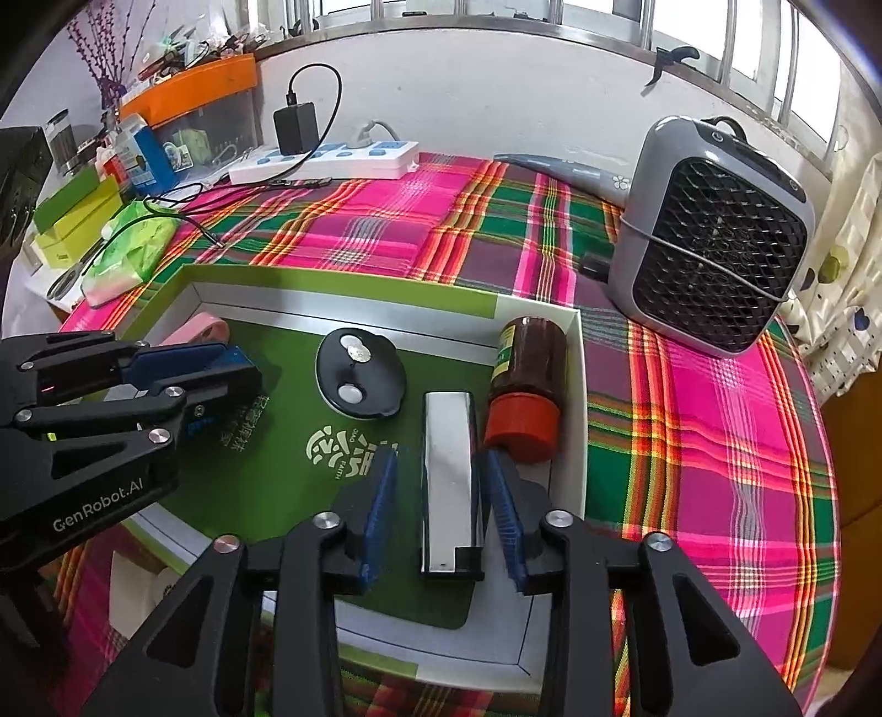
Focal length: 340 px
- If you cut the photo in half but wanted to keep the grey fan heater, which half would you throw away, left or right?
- Left.
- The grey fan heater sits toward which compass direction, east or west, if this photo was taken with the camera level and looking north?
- East.
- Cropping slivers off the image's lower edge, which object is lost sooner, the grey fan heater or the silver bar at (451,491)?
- The silver bar.
